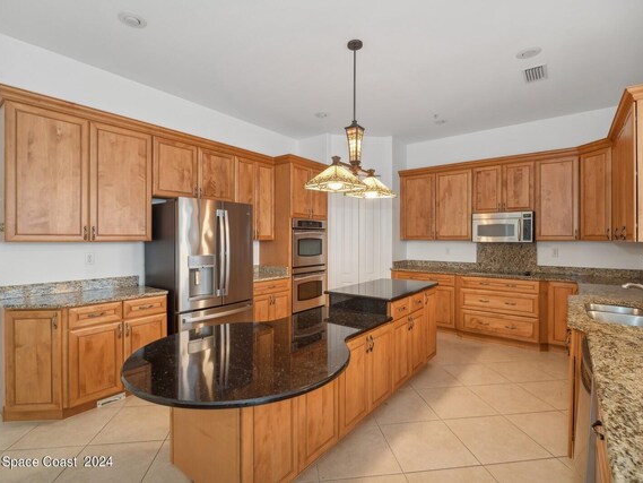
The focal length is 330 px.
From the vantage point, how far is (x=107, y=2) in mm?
2217

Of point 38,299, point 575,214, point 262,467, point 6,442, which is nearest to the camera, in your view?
point 262,467

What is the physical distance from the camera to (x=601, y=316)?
235cm

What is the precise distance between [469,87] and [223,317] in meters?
3.56

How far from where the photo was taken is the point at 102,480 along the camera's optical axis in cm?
189

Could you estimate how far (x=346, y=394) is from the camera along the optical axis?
2105 millimetres

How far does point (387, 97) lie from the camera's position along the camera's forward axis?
3.71 metres

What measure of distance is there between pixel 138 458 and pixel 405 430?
71.2 inches

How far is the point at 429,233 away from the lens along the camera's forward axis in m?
5.14

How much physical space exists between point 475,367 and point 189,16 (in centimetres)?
417

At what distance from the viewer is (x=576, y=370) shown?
2044mm

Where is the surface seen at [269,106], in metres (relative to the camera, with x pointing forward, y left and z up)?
(3.98, 0.64, 1.64)

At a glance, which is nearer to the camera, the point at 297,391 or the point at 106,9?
the point at 297,391

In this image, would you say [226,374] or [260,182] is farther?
[260,182]

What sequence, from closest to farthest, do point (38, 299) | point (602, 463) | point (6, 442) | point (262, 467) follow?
point (602, 463) < point (262, 467) < point (6, 442) < point (38, 299)

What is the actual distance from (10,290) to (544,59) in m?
4.94

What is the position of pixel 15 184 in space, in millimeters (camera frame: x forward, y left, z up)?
(2432, 2299, 424)

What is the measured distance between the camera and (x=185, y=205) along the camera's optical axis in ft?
10.2

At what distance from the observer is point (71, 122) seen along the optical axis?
8.85 ft

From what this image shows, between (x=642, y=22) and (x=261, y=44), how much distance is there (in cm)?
284

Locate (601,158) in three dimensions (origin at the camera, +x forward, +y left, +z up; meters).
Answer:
(3.77, -3.20, 0.94)

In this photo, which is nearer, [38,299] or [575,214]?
[38,299]

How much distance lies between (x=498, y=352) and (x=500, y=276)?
955 millimetres
